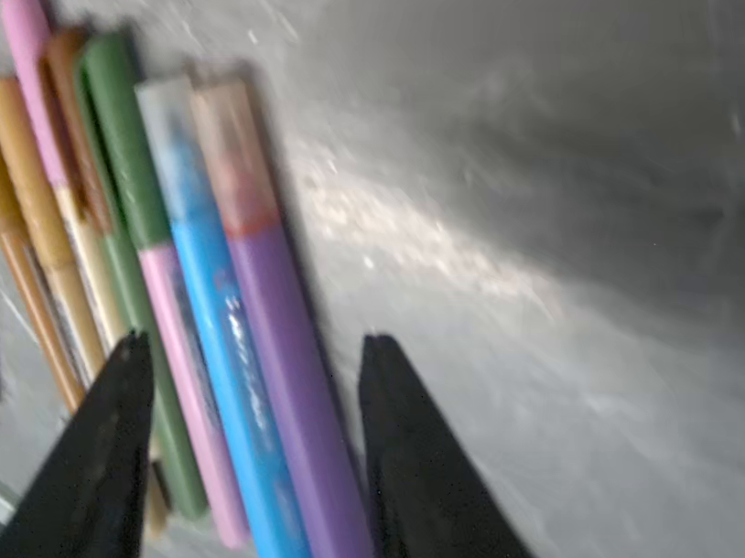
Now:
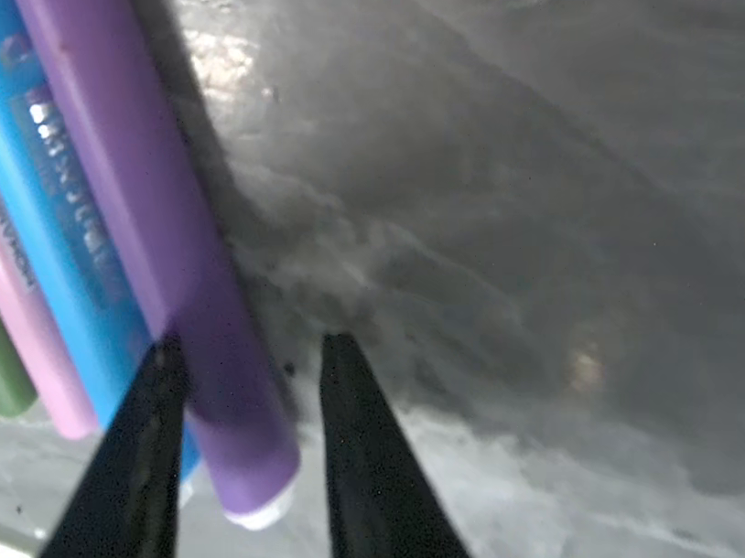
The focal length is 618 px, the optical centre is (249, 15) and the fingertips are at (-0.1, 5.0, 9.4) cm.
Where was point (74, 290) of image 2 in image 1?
[248, 442]
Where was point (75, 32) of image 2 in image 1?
[266, 286]
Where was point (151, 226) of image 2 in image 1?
[302, 416]
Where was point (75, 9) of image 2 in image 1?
[266, 273]
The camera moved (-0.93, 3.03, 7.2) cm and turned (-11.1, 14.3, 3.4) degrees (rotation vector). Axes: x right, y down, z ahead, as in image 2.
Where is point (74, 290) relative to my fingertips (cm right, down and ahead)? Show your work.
In image 1: (248, 442)
Lens distortion: small, but non-square pixels can throw off triangulation
Depth ≈ 10.0 cm
Right of the camera ≈ -2.9 cm
Down from the camera ≈ 4.2 cm
From the fingertips = (right, down, depth) - fingertips = (-2.9, 4.2, 10.0) - (-0.1, 5.0, 9.4) = (-2.8, -0.8, 0.6) cm
Between the fingers? maybe
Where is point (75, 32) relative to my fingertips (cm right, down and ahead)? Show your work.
In image 1: (266, 286)
Lens distortion: small, but non-square pixels can throw off triangulation
Depth ≈ 8.8 cm
Right of the camera = (x - centre x) × depth / focal length = (75 - 249) × 8.8 / 618 = -2.5 cm
Down from the camera = (y - centre y) × depth / focal length = (32 - 15) × 8.8 / 618 = 0.2 cm
From the fingertips = (right, down, depth) - fingertips = (-2.5, 0.2, 8.8) - (-0.1, 5.0, 9.4) = (-2.4, -4.8, -0.6) cm
Between the fingers? no
